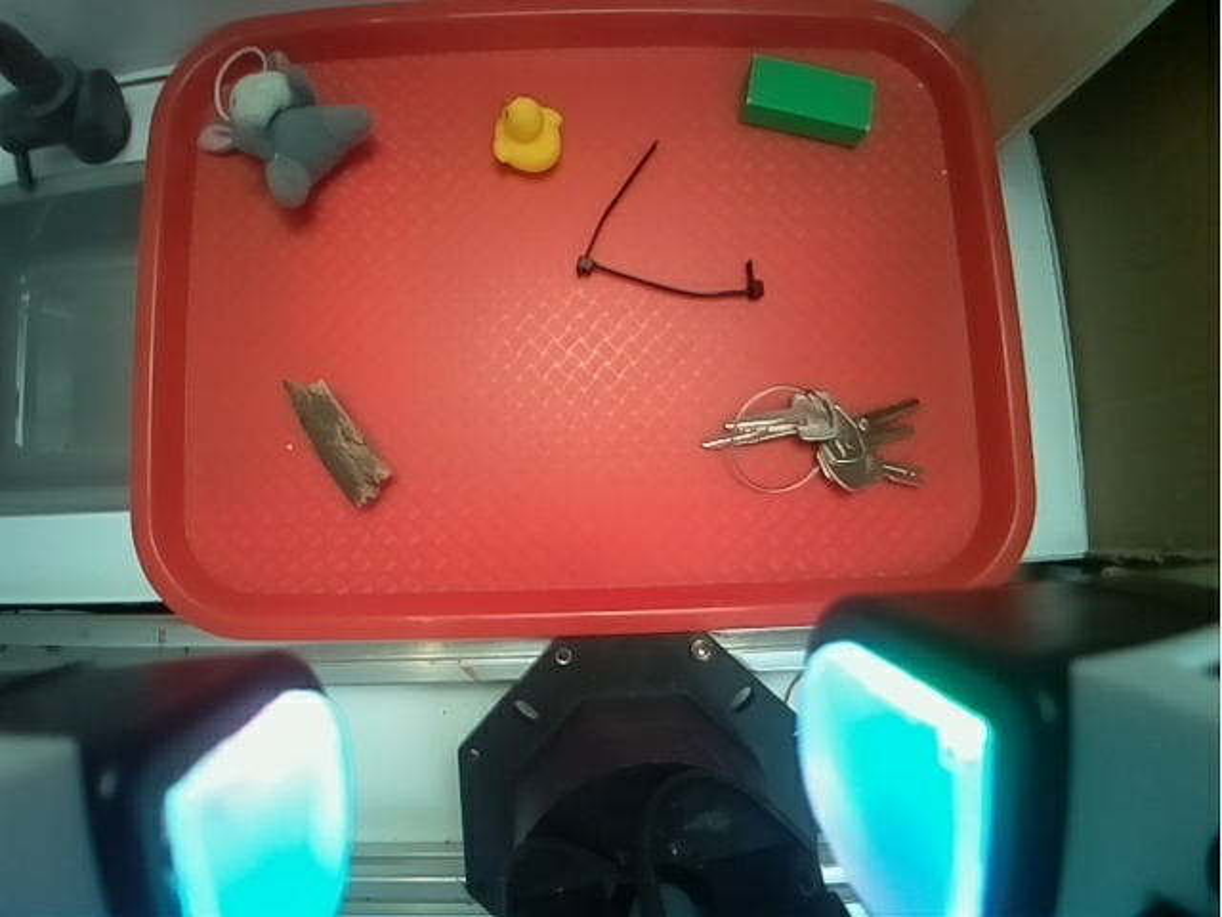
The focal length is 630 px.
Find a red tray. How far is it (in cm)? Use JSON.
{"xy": [573, 595], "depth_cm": 28.1}
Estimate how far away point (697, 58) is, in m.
0.305
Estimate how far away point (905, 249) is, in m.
0.298
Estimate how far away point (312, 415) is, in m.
0.284
